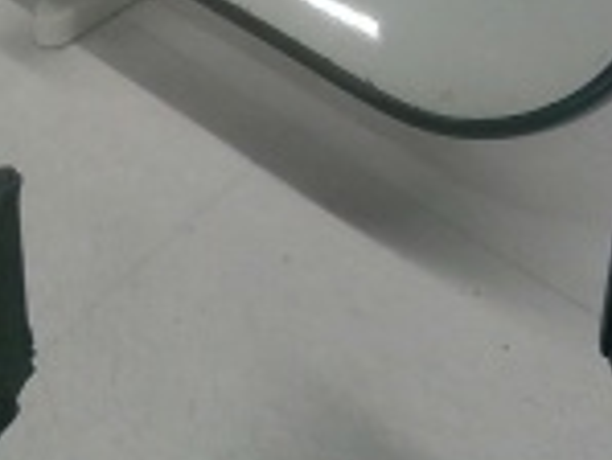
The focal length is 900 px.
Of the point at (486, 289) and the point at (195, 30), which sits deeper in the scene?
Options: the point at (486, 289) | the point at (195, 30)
the point at (195, 30)
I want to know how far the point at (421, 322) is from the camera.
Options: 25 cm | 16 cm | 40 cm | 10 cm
16 cm
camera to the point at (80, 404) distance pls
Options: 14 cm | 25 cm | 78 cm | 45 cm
14 cm
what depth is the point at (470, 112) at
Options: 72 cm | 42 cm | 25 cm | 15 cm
15 cm
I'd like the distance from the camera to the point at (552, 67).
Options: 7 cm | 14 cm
14 cm
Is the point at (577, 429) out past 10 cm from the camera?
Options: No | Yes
Yes
